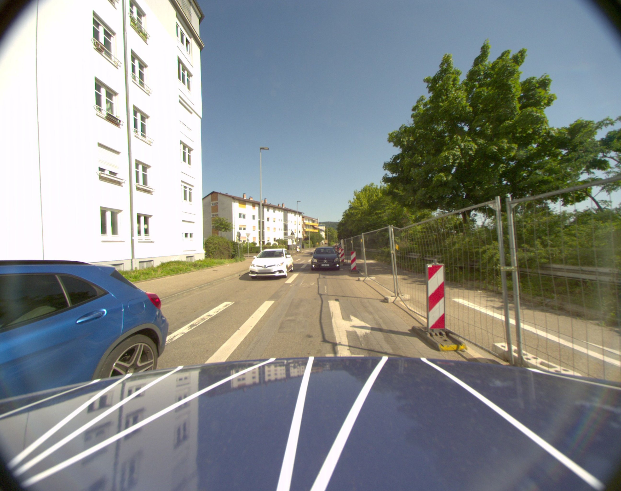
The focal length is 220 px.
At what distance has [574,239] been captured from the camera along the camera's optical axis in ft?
17.9

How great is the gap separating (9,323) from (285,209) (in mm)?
69493

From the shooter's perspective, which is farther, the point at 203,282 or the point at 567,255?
the point at 203,282

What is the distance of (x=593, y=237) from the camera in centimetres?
502

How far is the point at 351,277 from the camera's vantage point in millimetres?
11103

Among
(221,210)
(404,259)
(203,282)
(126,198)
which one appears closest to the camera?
(203,282)

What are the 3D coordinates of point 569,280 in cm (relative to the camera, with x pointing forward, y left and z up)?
(540, -637, -79)

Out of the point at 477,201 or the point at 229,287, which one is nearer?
the point at 229,287

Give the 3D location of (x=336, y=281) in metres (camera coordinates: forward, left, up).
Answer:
(10.19, -1.16, -1.55)

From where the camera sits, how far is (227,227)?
24909 millimetres

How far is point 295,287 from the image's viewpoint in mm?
8811

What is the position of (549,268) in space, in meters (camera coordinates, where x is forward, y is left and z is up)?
(5.81, -6.35, -0.56)

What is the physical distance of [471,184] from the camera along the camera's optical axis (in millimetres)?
9878

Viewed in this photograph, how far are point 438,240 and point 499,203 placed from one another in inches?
153

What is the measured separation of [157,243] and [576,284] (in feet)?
56.8

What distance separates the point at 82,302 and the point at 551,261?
9.64 metres

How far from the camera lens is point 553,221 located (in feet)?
20.5

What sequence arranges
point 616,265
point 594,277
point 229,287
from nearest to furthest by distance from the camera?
point 594,277 → point 616,265 → point 229,287

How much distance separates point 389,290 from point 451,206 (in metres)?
5.53

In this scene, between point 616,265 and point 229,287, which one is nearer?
point 616,265

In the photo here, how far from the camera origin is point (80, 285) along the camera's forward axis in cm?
204

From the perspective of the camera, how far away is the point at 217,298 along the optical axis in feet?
24.0

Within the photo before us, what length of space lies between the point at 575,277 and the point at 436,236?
9159mm
